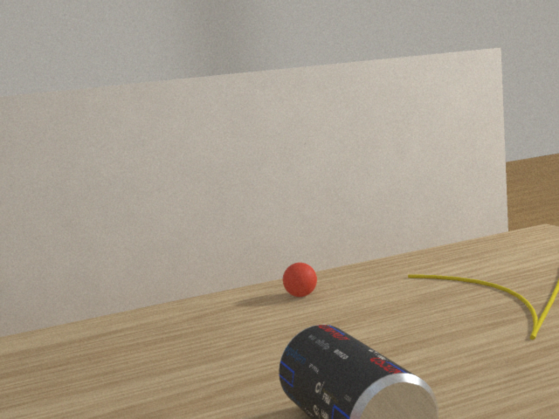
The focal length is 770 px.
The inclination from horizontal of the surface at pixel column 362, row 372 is 19°.
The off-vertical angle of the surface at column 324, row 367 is 50°.
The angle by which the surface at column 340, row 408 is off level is 68°.
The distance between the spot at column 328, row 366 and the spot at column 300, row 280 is 34 cm.
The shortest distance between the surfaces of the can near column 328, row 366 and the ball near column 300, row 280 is 26 cm.
